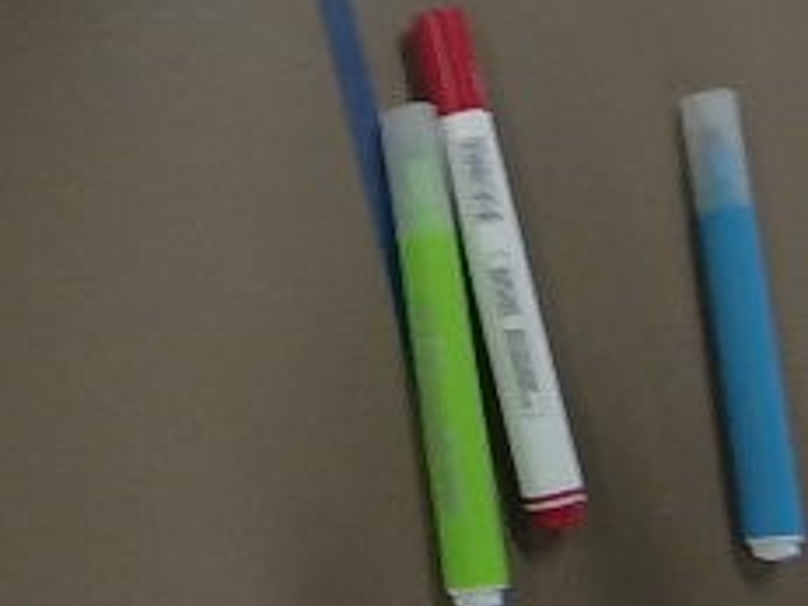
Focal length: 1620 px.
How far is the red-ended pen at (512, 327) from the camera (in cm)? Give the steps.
Physical size ≈ 14.1 cm
Edge pixels: (433, 13), (562, 526)
Size in the image = √((562 - 433)² + (526 - 13)²) = 529 px
Distance = focal length × physical size / size in the image = 1620 × 14.1 / 529 = 43.2 cm
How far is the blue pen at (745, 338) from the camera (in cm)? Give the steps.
Physical size ≈ 13.2 cm
Edge pixels: (710, 93), (777, 558)
Size in the image = √((777 - 710)² + (558 - 93)²) = 470 px
Distance = focal length × physical size / size in the image = 1620 × 13.2 / 470 = 45.5 cm
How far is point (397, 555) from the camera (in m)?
0.41
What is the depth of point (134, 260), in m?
0.42
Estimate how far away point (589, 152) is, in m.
0.47
